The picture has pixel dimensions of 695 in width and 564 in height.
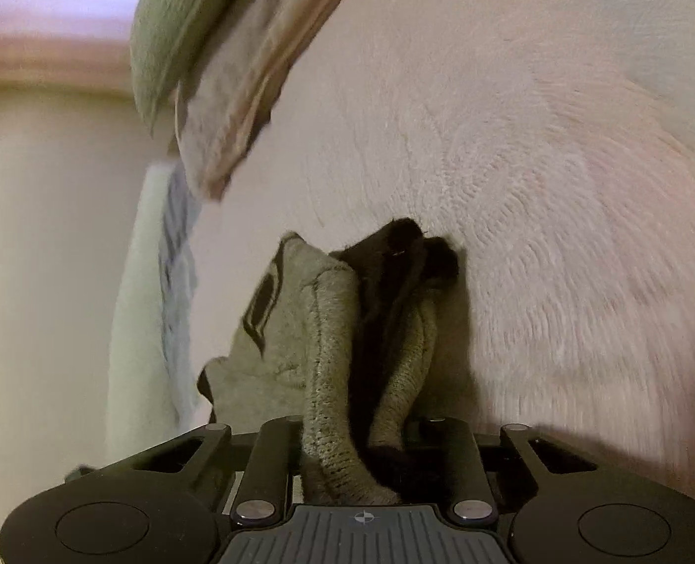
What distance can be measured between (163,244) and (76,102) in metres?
1.025

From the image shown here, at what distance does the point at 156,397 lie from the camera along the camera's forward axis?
1024mm

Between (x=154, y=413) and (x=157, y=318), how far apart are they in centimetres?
31.3

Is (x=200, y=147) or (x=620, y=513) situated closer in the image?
(x=620, y=513)

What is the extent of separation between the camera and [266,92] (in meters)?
0.499

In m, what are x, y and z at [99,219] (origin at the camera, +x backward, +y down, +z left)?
(-1.191, -0.268, 0.964)

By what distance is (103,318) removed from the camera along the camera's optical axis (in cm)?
108.9

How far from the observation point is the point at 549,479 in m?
0.057

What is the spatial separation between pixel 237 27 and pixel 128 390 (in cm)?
108.8

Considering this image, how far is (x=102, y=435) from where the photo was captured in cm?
94.6

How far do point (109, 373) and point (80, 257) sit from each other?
1.479 ft

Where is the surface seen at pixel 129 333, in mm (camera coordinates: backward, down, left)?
(-1086, 157, 742)

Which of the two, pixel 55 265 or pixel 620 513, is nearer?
pixel 620 513

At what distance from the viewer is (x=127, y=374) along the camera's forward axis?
103.6 centimetres

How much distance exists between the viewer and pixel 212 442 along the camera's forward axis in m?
0.076

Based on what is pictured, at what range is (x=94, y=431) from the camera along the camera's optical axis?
93.6cm

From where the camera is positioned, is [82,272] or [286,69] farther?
[82,272]
